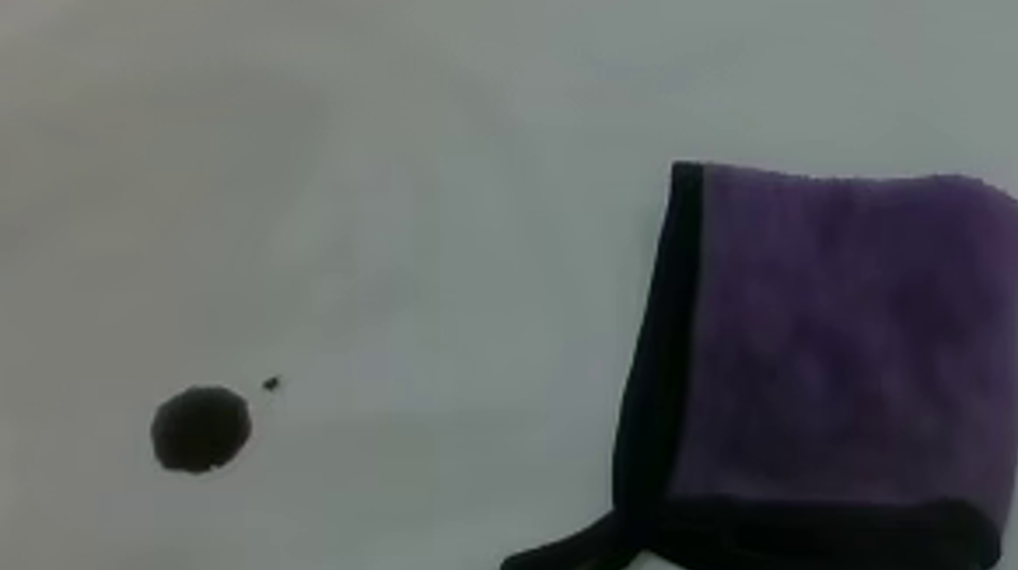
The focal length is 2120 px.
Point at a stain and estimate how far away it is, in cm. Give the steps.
Position in the image: (197, 428)
Opposite edges: (152, 430), (250, 430)
Size in pixels = 250 - 152 = 98 px
Physical size ≈ 2.6 cm
Distance from the camera = focal length * physical size / size in pixels = 2120 * 2.6 / 98 = 56.2 cm
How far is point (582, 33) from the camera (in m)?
0.641
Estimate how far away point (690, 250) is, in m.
0.573
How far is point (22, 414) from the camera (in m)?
0.578
